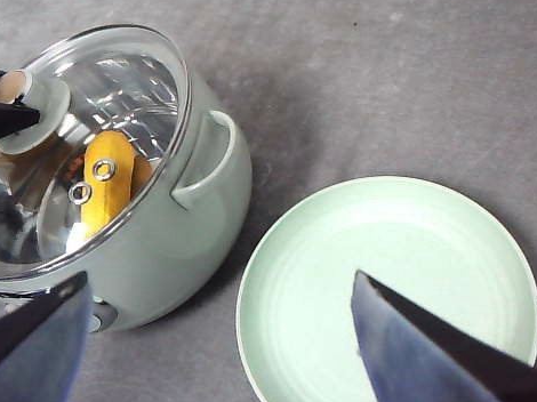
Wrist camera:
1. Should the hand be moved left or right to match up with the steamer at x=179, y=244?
left
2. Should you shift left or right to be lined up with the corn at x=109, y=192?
left
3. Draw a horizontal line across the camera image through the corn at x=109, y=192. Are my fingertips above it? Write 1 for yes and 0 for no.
0
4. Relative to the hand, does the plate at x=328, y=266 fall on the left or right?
right
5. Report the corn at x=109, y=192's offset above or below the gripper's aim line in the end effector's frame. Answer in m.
down by 0.084 metres
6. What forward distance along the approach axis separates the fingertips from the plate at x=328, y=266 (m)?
0.237 metres
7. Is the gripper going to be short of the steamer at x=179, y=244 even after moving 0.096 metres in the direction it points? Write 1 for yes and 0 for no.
1
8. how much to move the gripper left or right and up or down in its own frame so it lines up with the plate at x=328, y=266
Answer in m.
right by 0.083 metres, down by 0.133 metres
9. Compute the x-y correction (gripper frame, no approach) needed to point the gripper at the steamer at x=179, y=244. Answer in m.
left by 0.031 metres, down by 0.105 metres
